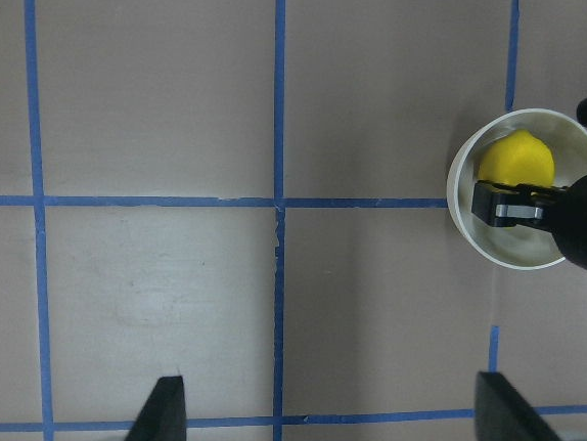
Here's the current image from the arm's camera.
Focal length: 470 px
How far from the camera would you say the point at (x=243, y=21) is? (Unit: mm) 456 millimetres
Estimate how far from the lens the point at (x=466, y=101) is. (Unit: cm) 48.1 centimetres
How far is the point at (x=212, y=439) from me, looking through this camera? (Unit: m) 0.516 metres
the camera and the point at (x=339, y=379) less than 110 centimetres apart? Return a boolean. true
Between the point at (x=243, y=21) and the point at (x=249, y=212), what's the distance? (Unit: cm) 18.6 centimetres
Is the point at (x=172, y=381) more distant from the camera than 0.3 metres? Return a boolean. false
